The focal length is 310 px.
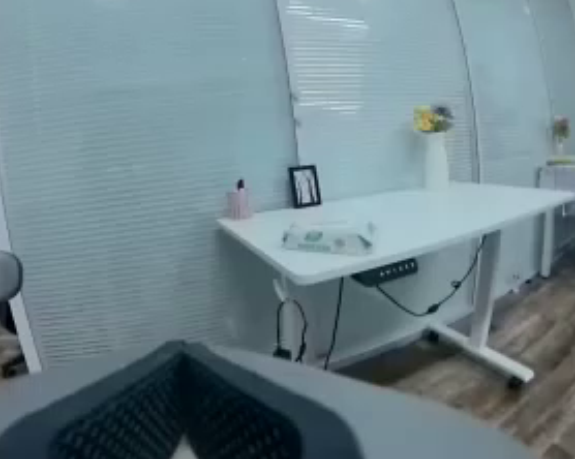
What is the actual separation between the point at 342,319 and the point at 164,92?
117.0cm

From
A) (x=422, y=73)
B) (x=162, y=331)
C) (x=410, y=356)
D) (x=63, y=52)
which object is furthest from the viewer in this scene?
(x=410, y=356)

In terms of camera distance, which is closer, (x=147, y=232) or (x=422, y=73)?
(x=147, y=232)

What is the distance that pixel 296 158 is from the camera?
1151mm

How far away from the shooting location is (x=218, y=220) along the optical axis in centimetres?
103.1

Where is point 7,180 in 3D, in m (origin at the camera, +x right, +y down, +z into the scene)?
(-0.881, -0.139, 0.724)

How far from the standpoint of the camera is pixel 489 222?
765mm

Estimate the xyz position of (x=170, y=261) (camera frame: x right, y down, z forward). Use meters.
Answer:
(-0.394, 0.117, 1.017)

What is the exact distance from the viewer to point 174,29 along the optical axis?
2.860 ft

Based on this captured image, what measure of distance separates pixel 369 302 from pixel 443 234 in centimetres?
80.6

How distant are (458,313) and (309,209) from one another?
121.8cm

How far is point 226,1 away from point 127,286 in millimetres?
1084

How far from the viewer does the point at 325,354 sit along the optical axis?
1.395 metres

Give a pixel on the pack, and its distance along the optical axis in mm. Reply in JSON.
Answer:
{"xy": [336, 236], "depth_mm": 623}

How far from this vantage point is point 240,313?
1171 millimetres

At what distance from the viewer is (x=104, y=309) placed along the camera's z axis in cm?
94.8

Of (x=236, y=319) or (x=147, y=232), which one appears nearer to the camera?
(x=147, y=232)

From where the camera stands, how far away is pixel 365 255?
61.5 cm
